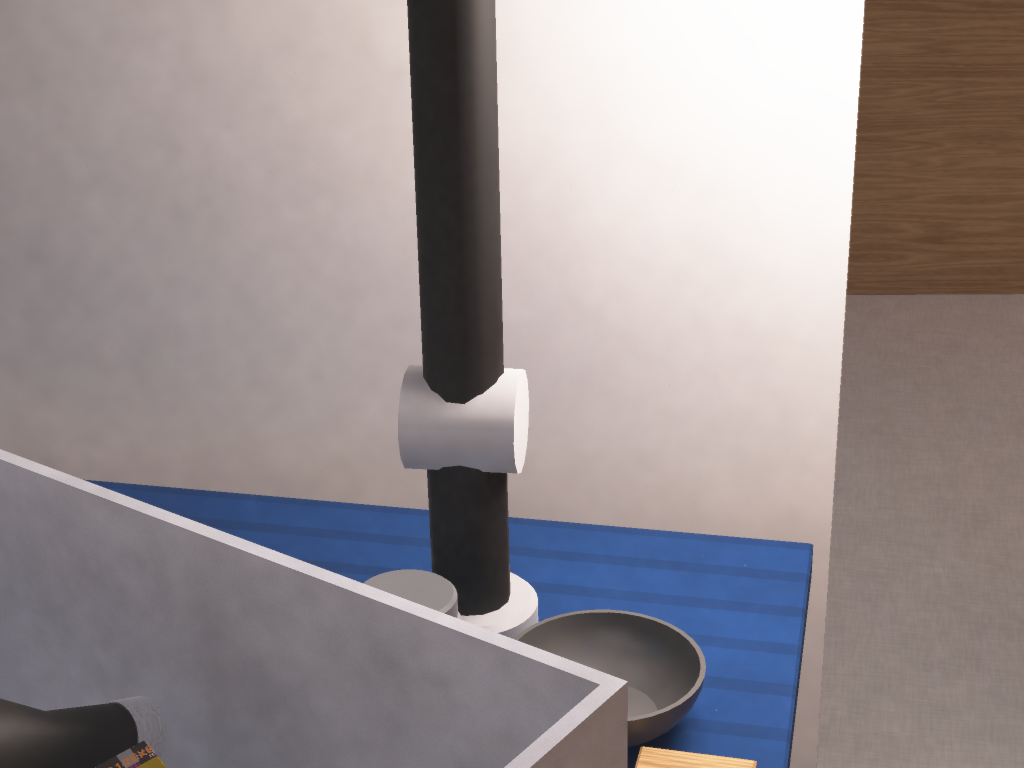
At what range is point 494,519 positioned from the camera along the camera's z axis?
939mm

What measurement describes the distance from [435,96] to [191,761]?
0.361 m

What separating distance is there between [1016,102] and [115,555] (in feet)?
9.167

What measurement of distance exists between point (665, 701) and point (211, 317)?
1.724ft

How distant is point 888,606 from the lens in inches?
85.95

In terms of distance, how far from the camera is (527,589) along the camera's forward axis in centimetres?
98.5

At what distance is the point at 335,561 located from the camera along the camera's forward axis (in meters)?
1.094

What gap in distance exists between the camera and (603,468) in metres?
1.226

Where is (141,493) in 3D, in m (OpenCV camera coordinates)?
(-0.281, 0.083, 1.198)

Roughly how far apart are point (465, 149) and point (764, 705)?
1.200ft

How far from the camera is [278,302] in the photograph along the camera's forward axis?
4.051ft

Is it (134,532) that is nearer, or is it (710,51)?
(134,532)

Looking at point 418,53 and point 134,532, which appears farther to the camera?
point 418,53

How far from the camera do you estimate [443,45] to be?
2.722 ft

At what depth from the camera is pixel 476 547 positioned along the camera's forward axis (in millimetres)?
940

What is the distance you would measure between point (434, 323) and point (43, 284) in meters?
0.513

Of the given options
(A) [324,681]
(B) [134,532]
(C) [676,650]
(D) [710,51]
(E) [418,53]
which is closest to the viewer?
(A) [324,681]

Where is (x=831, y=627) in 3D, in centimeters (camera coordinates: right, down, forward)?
(43.2, 32.9, 213.7)

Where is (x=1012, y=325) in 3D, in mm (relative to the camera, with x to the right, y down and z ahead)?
(998, -117, 3152)

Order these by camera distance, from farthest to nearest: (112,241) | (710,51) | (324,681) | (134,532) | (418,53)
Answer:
(112,241)
(710,51)
(418,53)
(134,532)
(324,681)

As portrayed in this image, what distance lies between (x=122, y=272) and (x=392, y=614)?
0.716 m

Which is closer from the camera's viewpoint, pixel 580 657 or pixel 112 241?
pixel 580 657

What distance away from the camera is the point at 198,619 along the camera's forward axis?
2.271ft
